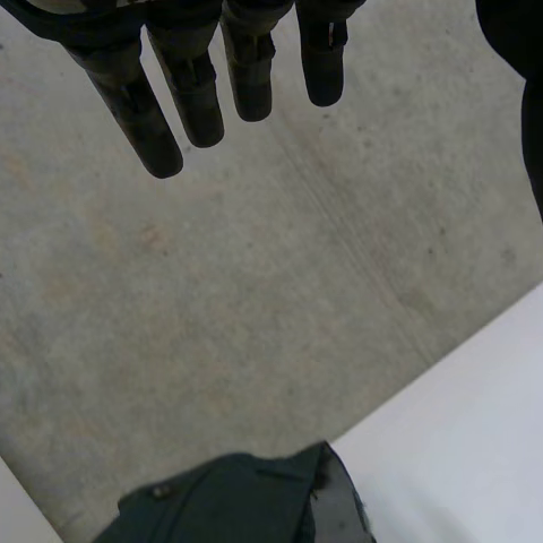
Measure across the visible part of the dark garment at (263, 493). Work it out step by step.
Real size ≈ 19.6 cm
Edges: (130, 493), (355, 493)
Apparent size = 355 − 130 = 225 px
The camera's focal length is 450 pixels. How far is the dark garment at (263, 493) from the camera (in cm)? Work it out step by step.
Depth = focal length × real size ÷ apparent size = 450 × 19.6 ÷ 225 = 39.2 cm
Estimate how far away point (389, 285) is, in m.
0.71
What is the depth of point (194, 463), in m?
0.64
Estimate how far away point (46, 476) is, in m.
0.60
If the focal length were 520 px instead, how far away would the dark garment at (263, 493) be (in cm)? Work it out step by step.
Depth = focal length × real size ÷ apparent size = 520 × 19.6 ÷ 225 = 45.3 cm
